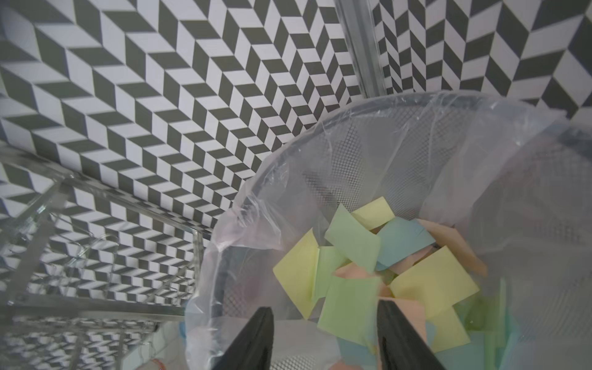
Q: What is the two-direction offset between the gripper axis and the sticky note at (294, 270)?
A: Move the gripper 0.9 cm to the left and 5.9 cm down.
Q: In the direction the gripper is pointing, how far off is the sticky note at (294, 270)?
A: I'd say 7.7 cm.
